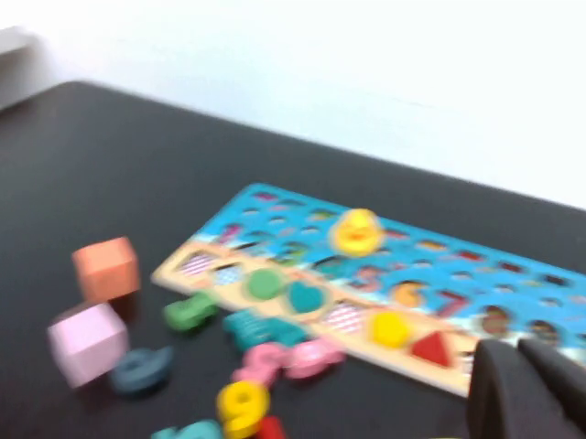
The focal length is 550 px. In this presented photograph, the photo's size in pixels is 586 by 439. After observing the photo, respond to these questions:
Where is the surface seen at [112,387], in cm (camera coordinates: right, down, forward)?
(-12.3, 11.4, 39.4)

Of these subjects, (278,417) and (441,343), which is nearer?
(278,417)

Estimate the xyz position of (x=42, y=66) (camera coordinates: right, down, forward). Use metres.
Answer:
(-0.393, -0.259, 0.901)

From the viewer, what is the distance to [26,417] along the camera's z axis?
0.37m

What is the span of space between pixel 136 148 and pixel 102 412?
38.6cm

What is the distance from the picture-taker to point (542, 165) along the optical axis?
2.088 ft

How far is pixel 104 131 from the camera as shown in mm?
721

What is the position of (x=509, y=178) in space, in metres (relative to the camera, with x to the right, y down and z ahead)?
(0.265, -0.057, 0.660)

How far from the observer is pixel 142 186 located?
0.62 metres

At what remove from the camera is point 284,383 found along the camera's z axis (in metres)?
0.40

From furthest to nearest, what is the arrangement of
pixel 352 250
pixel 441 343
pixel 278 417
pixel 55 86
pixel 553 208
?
pixel 55 86
pixel 553 208
pixel 352 250
pixel 441 343
pixel 278 417

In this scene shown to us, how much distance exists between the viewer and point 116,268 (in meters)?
0.46

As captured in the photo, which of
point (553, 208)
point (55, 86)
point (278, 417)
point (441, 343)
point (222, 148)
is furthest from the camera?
point (55, 86)

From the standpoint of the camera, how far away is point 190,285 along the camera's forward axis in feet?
1.57

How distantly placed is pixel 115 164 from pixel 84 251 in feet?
0.67

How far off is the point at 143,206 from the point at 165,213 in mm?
27

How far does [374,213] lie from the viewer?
0.59 meters

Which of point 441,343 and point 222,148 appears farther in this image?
point 222,148

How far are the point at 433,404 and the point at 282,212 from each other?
25.5 cm

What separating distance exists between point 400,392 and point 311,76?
0.44 m

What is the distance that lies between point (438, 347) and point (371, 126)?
1.175 feet

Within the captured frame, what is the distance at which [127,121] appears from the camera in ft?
2.45
